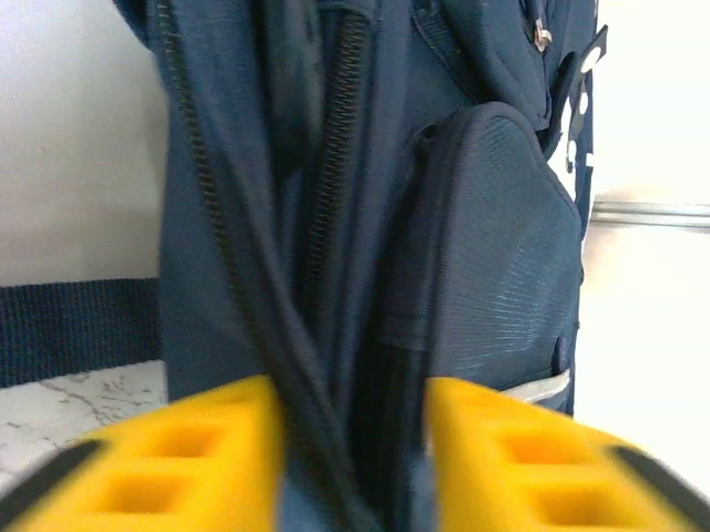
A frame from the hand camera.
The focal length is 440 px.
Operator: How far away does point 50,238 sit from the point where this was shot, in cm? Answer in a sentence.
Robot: The camera is separated from point 50,238 by 11.8 cm.
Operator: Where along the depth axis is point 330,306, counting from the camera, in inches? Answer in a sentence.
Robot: Looking through the camera, point 330,306 is about 3.7 in away.
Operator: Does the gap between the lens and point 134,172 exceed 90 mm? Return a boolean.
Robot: True
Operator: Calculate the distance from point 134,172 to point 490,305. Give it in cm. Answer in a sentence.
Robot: As the crow flies, point 134,172 to point 490,305 is 12.5 cm.
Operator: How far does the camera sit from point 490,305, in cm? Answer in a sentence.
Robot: From the viewpoint of this photo, point 490,305 is 15.3 cm away.
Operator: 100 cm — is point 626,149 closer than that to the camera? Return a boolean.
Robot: True
